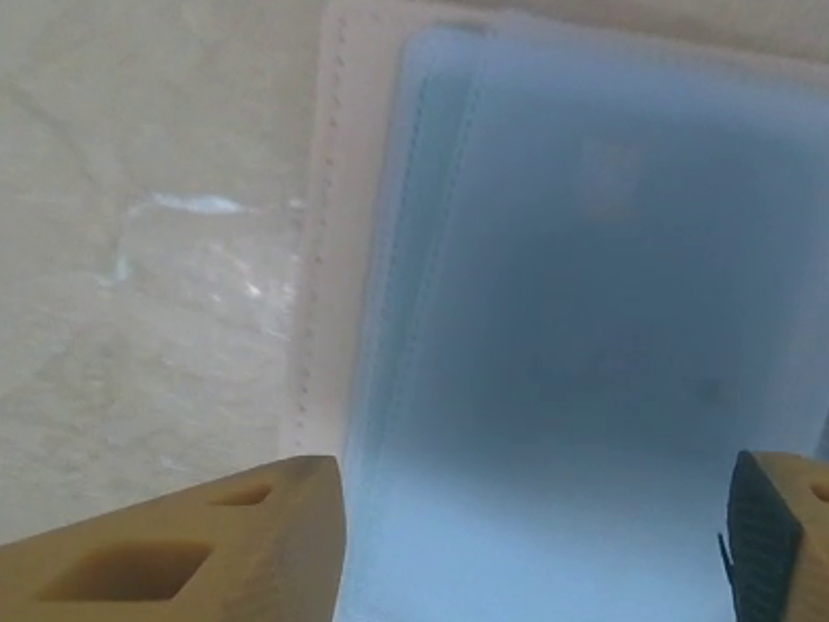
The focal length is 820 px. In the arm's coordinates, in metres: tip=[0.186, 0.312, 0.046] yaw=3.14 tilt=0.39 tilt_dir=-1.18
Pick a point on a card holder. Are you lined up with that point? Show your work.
Card holder: at (645, 327)
Going straight down, the gripper lands at: (571, 406)
Gap right in the image: about 0.010 m
Gap up in the image: about 0.012 m
Image right, in the arm's axes = (cos(yaw), sin(yaw)) = (cos(3.14), sin(3.14)) = (-1.000, 0.002)
Image up, in the arm's axes = (-sin(yaw), cos(yaw)) = (-0.002, -1.000)
Move = gap right * image right + gap up * image up = 0.010 * (-1.000, 0.002) + 0.012 * (-0.002, -1.000) = (-0.010, -0.012) m
Target = tip + move = (0.186, 0.312) + (-0.010, -0.012) = (0.176, 0.300) m
Length of the move = sqrt((-0.010)^2 + (-0.012)^2) = 0.016 m
Lined up (within 0.02 m)? 0.016 < 0.02, so yes
